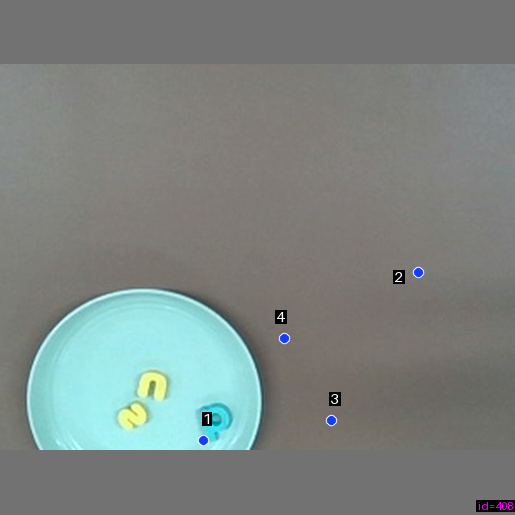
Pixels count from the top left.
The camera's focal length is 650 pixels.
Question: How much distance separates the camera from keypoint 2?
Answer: I'd estimate 0.570 m.

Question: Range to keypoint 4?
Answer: Its depth is about 0.570 m.

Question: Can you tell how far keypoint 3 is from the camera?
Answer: About 0.582 m.

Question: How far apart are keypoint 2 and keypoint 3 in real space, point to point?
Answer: Estimated: 0.153 m.

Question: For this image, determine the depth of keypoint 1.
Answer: It's 0.570 m away.

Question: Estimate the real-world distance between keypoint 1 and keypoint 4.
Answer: About 0.115 m, straight-line.

